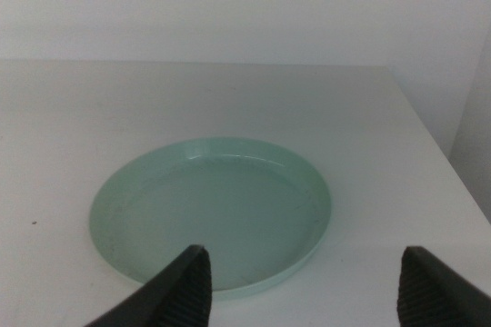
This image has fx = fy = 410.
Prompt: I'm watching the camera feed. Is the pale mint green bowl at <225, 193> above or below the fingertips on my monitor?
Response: above

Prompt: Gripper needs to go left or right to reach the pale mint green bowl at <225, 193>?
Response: left

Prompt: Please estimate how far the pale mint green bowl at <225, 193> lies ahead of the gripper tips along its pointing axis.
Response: 22.9 cm

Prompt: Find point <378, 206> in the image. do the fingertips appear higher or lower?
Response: lower

